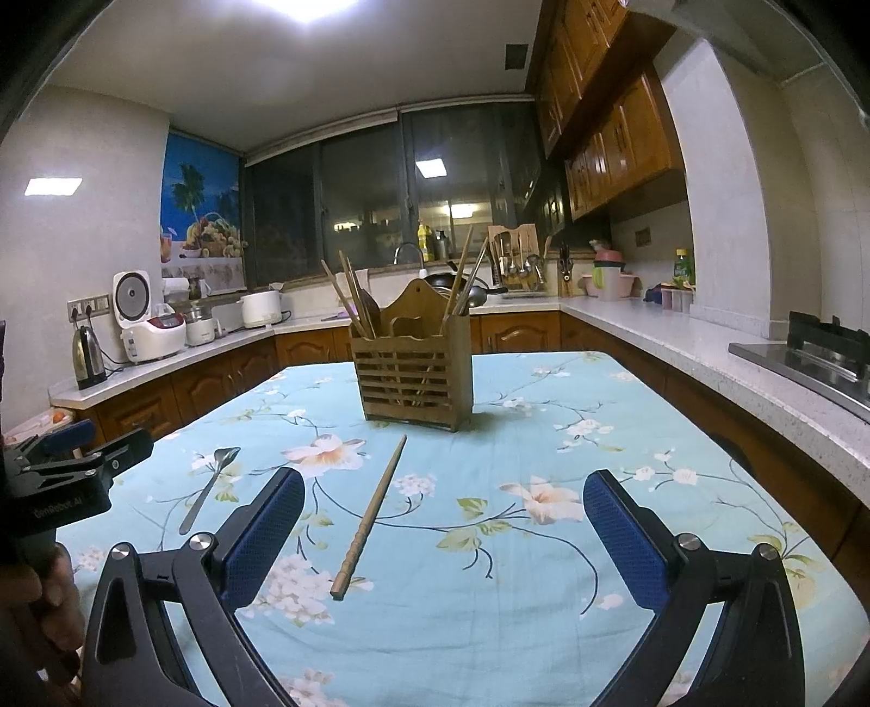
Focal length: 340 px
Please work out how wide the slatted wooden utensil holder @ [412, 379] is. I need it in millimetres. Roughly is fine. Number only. 157
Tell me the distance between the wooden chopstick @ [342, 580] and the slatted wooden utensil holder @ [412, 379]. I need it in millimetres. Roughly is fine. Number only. 264
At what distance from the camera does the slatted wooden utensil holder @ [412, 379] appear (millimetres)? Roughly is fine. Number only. 412
